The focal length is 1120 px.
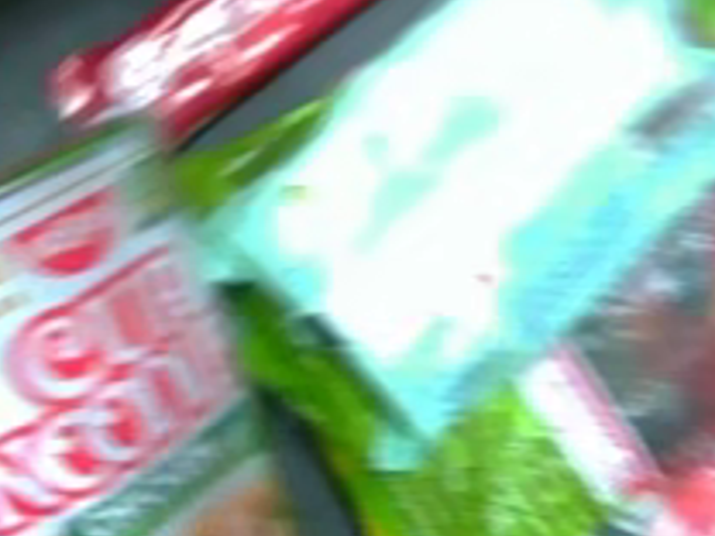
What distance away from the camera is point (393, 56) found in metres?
0.247

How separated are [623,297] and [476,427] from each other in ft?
0.151

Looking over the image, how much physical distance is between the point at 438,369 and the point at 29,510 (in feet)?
0.310

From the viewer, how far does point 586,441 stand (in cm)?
26.4

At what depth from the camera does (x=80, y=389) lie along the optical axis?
0.654 ft

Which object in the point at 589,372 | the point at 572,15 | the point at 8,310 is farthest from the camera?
the point at 589,372

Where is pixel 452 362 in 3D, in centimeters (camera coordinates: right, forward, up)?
(2.1, 25.1, -2.1)

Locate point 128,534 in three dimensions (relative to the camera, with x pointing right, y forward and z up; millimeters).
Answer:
(-42, 206, -49)

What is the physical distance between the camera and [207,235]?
0.254m

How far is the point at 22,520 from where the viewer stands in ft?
0.649

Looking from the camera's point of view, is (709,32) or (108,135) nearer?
(108,135)

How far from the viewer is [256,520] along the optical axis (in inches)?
8.87

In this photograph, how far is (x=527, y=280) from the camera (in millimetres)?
249

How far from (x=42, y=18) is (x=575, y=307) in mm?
143

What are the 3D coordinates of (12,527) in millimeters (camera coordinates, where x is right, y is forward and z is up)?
(-61, 198, -46)

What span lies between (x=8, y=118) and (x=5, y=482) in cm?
10.9

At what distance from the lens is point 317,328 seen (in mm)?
252

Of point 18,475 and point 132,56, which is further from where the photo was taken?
point 132,56

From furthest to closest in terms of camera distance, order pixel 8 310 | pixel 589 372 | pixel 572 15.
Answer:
pixel 589 372 > pixel 572 15 > pixel 8 310

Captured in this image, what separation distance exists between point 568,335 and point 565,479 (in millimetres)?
36

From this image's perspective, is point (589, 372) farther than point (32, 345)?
Yes

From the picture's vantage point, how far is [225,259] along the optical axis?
0.252 m
